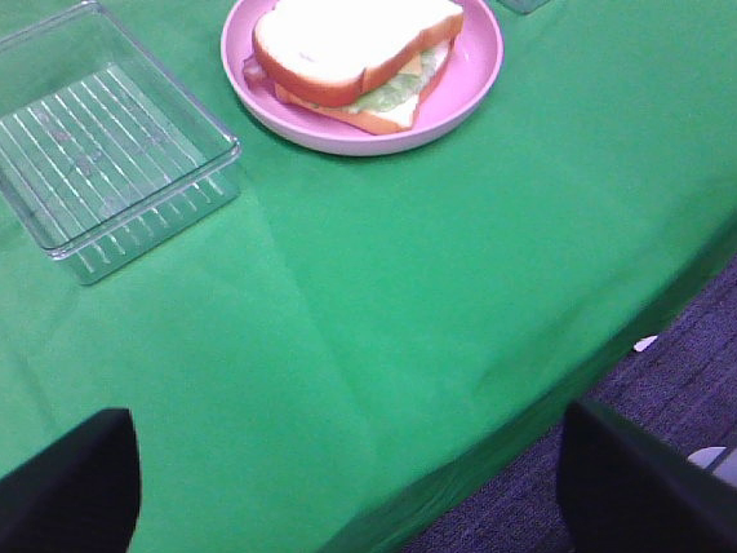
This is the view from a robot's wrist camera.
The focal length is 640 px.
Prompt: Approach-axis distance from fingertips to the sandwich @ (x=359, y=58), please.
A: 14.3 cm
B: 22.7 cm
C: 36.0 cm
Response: C

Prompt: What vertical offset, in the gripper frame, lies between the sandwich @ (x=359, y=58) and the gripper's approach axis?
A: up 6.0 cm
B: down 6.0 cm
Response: A

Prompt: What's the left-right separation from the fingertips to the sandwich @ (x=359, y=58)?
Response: right 1.4 cm

